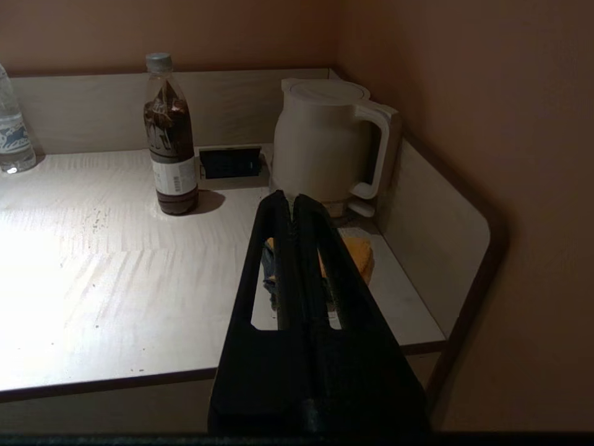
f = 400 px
Q1. From this vantage point, how far off is the spot at (359, 76)?
A) 26.4 in
B) 14.9 in
A1. A)

Q2. Compute the depth of the spot at (486, 173) in camera coordinates.
A) 25.1 in
B) 6.6 in
C) 16.1 in
D) 10.3 in
A2. C)

Q3. Which object lies further away from the lens, the spot at (85, 160) or the spot at (175, 202)?
A) the spot at (85, 160)
B) the spot at (175, 202)
A3. A)

Q4. Less than 38 in between the lens and the spot at (433, 36)?
A) Yes
B) No
A4. A)

